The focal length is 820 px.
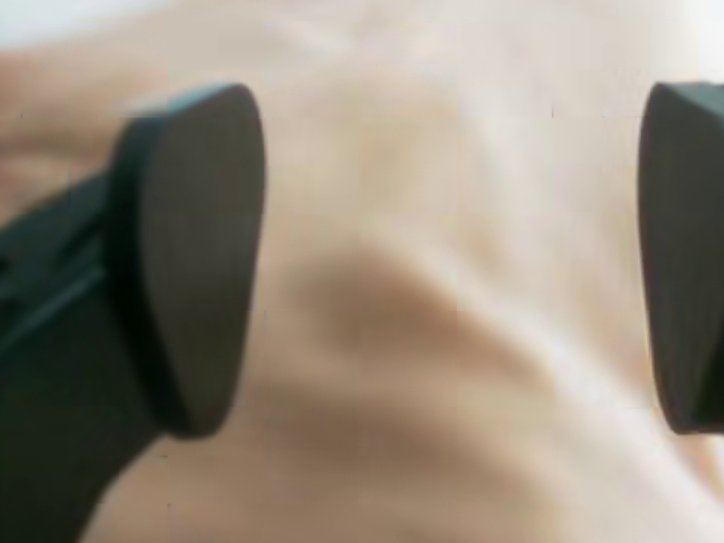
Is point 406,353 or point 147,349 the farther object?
point 406,353

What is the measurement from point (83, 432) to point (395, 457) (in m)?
0.120

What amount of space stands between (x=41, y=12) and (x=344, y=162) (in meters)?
0.096

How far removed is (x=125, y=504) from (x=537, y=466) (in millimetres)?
95

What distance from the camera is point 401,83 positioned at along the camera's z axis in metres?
0.216

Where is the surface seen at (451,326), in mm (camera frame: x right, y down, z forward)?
(22, 13, 201)

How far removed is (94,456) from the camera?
9.0 cm

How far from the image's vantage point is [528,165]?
0.679 feet

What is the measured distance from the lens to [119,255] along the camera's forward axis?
8.6 cm

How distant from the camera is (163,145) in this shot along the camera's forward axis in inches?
3.58

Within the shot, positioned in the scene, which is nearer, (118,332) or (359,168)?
(118,332)

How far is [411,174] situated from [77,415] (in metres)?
0.136

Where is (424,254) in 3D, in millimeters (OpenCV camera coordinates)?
(16, -5, 205)

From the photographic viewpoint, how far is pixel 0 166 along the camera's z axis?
22.4 cm

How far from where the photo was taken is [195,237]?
9.8 cm

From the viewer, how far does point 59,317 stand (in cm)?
8.1
